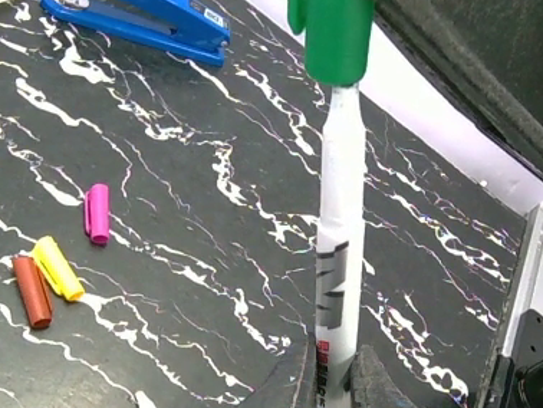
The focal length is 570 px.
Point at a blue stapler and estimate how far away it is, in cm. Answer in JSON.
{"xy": [183, 28], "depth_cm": 48.6}
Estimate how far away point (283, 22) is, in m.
0.617
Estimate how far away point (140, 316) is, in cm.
35.5
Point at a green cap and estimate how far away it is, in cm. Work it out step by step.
Position in the image: (329, 6)
Opposite edges: (288, 12), (372, 12)
Span in the image = 372 - 288 = 84 px
Physical span ≈ 1.4 cm
Distance from the camera = focal length * physical span / span in the image = 570 * 1.4 / 84 = 9.5 cm
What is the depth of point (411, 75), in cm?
63.2
